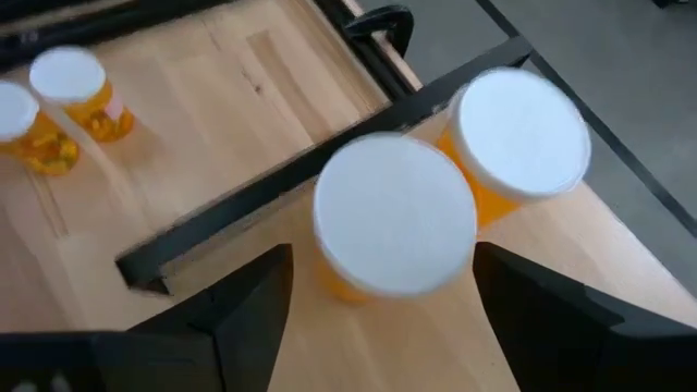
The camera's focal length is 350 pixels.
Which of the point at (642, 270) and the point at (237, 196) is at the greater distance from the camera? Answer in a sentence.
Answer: Seen from the camera, of the point at (642, 270) and the point at (237, 196) the further one is the point at (642, 270).
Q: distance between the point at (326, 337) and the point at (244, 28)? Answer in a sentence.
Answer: The point at (326, 337) and the point at (244, 28) sit about 13.6 in from each other.
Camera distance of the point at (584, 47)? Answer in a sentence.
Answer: By my estimate, the point at (584, 47) is 66.7 in from the camera.
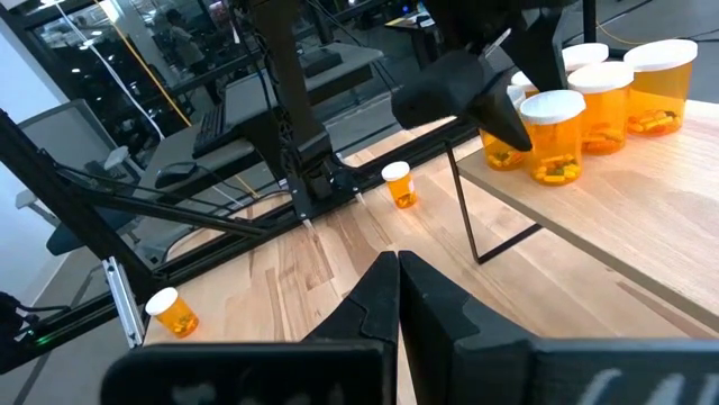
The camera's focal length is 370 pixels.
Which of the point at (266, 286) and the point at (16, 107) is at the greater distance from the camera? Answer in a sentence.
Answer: Seen from the camera, of the point at (266, 286) and the point at (16, 107) the further one is the point at (16, 107).
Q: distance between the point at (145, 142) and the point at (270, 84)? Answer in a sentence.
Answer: The point at (145, 142) and the point at (270, 84) sit about 127.6 in from each other.
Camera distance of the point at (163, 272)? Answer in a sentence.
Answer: By my estimate, the point at (163, 272) is 26.4 in from the camera.
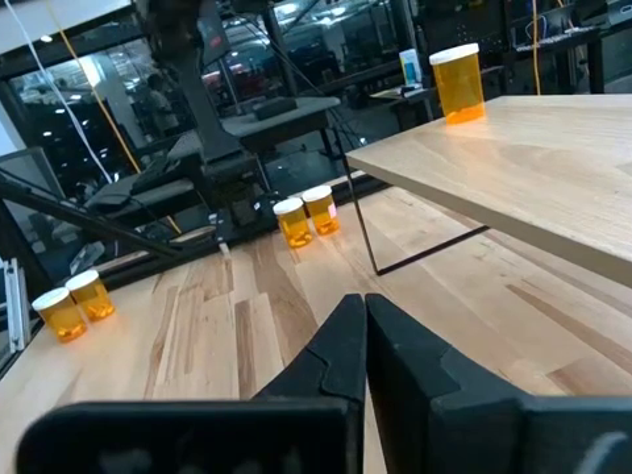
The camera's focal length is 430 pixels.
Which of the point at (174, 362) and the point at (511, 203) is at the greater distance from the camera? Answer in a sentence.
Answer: Seen from the camera, of the point at (174, 362) and the point at (511, 203) the further one is the point at (174, 362).
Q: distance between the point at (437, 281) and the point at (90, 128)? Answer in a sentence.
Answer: The point at (437, 281) and the point at (90, 128) sit about 151.1 in from each other.
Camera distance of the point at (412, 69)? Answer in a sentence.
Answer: By my estimate, the point at (412, 69) is 105.9 in from the camera.
